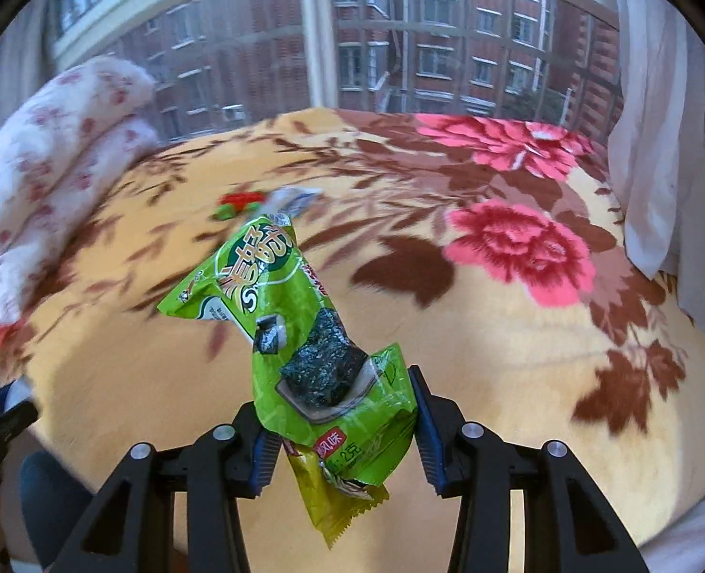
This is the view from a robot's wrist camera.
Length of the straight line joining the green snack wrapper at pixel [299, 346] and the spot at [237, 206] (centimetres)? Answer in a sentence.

I get 29.6 centimetres.

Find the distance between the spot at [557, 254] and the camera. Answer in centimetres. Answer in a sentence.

The depth is 29.2 centimetres.

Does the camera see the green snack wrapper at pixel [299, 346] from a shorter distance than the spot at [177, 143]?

Yep.

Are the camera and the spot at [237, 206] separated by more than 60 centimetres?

Nope.

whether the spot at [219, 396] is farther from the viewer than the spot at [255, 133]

Nope.

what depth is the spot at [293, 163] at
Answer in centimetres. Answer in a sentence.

The depth is 42.4 centimetres.

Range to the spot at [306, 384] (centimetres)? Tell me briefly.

Roughly 8.5 centimetres.

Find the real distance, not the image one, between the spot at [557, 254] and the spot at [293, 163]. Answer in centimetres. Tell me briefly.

About 39.5 centimetres, straight-line.

